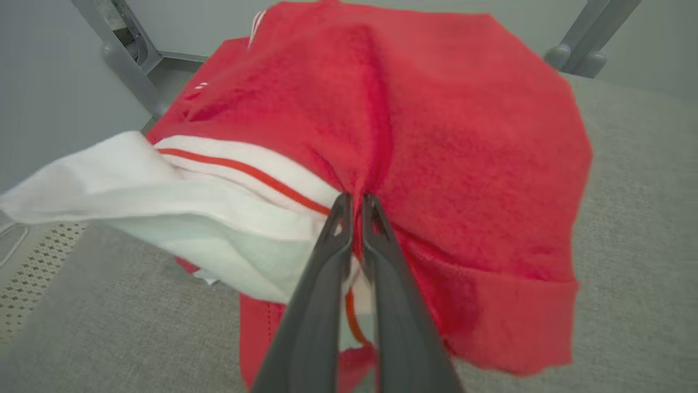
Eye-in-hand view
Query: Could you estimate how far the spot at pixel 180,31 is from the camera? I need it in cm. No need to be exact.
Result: approximately 63 cm
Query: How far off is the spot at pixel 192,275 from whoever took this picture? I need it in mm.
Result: approximately 158 mm
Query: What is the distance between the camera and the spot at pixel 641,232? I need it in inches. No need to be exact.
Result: approximately 6 in
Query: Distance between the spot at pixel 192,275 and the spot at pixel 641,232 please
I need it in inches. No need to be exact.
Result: approximately 11 in
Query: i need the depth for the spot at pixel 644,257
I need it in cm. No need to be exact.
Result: approximately 16 cm
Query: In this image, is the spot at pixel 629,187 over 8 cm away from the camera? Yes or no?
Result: yes
